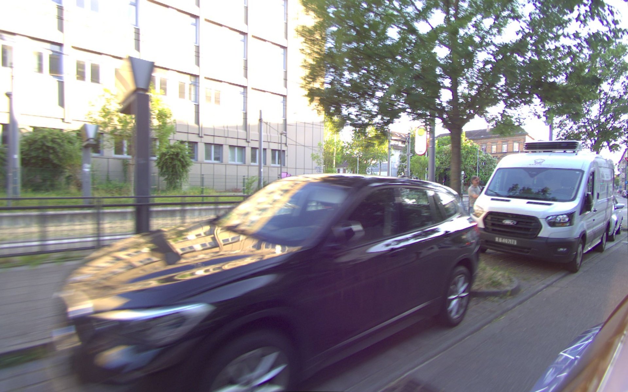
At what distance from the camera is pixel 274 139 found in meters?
31.3

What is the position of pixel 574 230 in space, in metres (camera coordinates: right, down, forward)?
(4.83, 0.67, 5.92)

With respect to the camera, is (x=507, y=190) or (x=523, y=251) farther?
(x=507, y=190)

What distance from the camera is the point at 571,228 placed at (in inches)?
233

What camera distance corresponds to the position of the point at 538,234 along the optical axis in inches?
239

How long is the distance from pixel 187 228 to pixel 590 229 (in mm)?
7316

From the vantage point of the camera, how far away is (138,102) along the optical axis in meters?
6.03

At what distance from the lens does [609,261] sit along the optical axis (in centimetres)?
715

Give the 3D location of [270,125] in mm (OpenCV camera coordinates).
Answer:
(-3761, -6215, 31232)

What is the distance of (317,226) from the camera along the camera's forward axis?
3.89 meters

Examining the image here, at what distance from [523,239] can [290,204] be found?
537cm

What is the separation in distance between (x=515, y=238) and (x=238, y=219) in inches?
225

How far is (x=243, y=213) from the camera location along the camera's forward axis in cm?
335

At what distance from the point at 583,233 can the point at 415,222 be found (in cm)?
511

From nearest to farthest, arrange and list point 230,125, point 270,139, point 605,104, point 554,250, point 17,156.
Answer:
1. point 554,250
2. point 605,104
3. point 17,156
4. point 230,125
5. point 270,139

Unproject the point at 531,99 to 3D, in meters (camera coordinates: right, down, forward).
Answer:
(3.53, -1.42, 5.17)

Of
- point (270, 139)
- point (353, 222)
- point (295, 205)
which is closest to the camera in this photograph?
point (295, 205)

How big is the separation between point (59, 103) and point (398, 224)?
24965 millimetres

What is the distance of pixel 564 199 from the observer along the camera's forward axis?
6.41 meters

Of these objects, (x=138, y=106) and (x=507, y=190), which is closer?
(x=138, y=106)

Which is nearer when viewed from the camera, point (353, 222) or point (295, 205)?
point (295, 205)

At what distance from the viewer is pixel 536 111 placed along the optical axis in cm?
529

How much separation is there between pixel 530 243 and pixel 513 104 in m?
2.50
